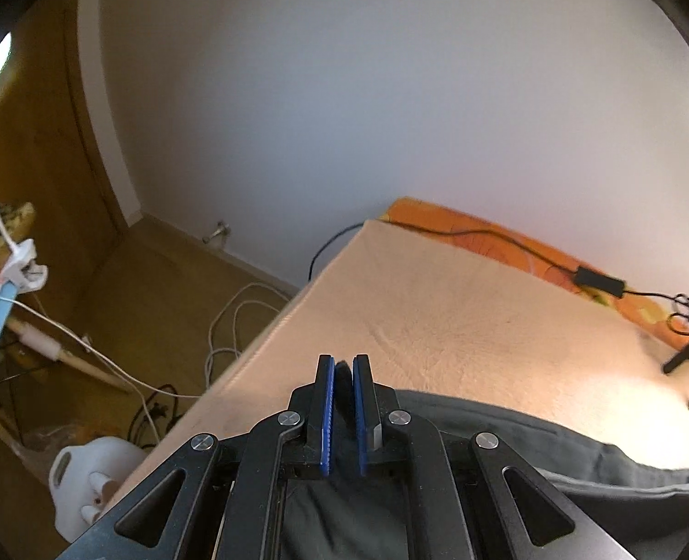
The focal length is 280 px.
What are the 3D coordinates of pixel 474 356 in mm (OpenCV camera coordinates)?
(96, 56, 186)

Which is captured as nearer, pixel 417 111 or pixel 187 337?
pixel 417 111

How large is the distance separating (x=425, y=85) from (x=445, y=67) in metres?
0.04

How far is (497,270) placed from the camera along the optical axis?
251 mm

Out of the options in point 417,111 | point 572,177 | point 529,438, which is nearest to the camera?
point 529,438

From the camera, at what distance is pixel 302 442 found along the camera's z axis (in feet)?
0.23

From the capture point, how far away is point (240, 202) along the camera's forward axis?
1.929ft

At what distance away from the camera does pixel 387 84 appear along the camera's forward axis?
0.28 m

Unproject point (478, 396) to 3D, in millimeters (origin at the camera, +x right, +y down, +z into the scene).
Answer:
(91, 78, 163)

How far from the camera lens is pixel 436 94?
0.26 m

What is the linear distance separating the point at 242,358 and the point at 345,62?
365 mm

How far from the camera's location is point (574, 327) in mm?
195

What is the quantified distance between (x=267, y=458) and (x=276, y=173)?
49.6 cm

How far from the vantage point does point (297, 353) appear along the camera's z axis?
0.636 feet

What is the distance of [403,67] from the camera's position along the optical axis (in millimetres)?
260

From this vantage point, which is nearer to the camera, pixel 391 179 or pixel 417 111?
pixel 417 111

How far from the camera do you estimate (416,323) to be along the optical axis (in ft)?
0.69

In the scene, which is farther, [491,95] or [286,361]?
[491,95]

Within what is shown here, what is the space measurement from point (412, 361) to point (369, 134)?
0.30 metres

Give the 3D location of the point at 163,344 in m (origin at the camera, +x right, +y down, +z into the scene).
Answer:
(-0.456, 0.158, 0.588)

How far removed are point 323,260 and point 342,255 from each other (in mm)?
288

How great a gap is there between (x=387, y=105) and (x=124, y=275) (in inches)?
38.80

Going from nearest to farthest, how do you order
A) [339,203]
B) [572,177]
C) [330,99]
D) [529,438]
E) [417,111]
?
[529,438], [572,177], [417,111], [330,99], [339,203]
